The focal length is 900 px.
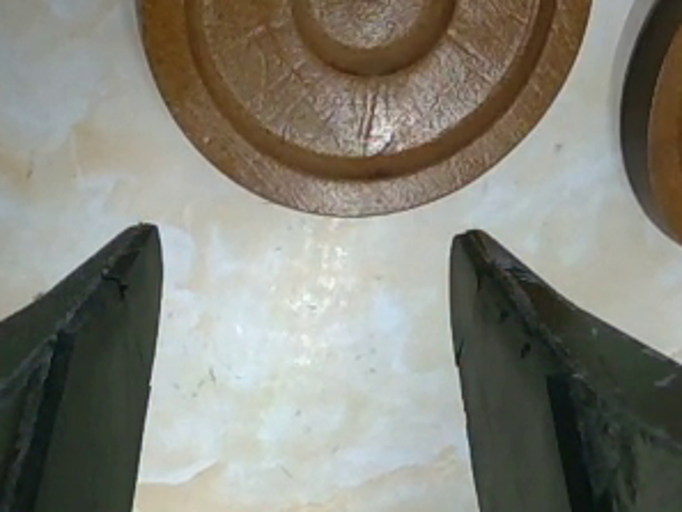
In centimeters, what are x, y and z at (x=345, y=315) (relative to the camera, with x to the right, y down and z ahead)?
(0.1, 1.6, 24.7)

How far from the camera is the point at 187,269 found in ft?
0.74

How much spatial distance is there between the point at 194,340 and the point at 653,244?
136 mm

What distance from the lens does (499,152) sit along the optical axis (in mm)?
227

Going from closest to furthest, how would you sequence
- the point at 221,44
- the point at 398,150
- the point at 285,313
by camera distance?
the point at 221,44
the point at 398,150
the point at 285,313

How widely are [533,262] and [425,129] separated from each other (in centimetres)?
6.0

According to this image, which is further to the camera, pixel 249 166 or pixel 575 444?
pixel 249 166

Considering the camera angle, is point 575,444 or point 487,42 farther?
point 487,42

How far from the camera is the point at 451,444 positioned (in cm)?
27.9

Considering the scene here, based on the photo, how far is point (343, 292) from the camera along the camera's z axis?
9.58 inches

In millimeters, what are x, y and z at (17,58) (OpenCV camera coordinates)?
(-71, -43, 190)

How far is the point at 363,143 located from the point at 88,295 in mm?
116

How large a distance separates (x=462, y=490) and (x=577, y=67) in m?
0.13

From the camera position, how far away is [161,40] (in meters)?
0.19

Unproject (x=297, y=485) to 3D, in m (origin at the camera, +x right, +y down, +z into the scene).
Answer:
(-0.013, 0.065, 0.267)

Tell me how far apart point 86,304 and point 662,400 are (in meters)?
0.07

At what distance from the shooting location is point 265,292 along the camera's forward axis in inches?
9.29

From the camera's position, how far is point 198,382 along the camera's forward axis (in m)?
0.24

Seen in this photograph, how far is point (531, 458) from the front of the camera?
10.1 centimetres

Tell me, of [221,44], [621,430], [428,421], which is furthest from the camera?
[428,421]

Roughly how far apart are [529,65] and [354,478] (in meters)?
0.13

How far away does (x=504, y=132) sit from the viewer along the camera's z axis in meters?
0.23
